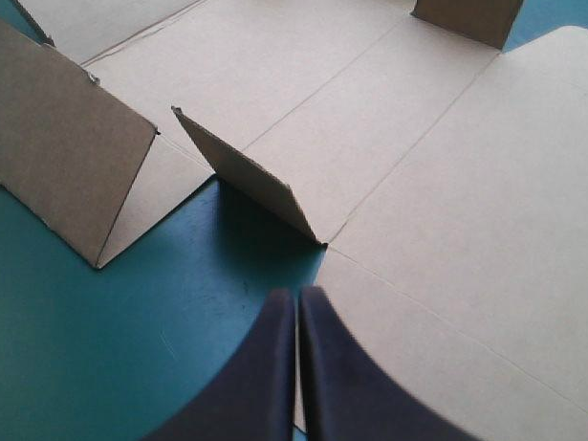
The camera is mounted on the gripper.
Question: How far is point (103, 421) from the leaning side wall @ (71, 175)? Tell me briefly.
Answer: Approximately 159 millimeters.

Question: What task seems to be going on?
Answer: Folding a cardboard box

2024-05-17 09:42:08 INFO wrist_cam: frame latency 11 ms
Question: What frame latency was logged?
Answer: 11 ms

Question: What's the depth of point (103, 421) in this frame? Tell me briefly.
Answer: 253 millimeters from the camera.

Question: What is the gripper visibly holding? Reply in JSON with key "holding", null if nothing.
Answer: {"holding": null}

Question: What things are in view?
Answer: An unfolded piece of creased cardboard with raised flaps, a teal surface, and a dark gripper.

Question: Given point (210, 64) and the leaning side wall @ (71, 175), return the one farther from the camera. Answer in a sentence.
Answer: That would be point (210, 64).

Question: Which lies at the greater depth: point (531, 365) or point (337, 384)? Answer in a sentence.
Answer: Point (531, 365) is deeper.

